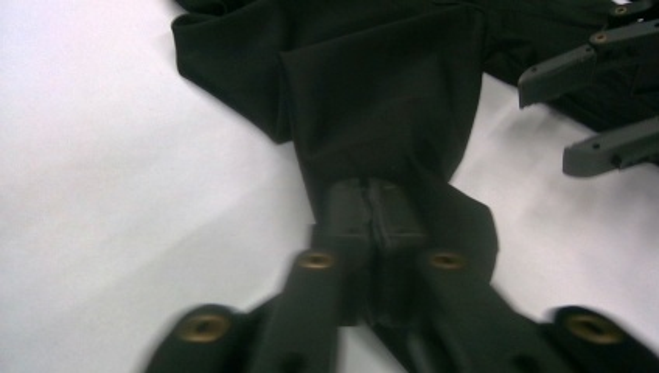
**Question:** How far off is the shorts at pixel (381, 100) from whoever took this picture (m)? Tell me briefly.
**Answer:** The depth is 0.175 meters.

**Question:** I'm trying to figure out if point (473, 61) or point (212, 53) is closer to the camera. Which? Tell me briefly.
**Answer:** Point (212, 53) is closest.

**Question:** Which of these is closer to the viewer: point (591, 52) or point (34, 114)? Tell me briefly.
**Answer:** Pretty sure it's point (34, 114).

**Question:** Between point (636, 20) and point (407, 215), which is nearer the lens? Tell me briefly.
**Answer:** Point (407, 215) is closer to the camera.

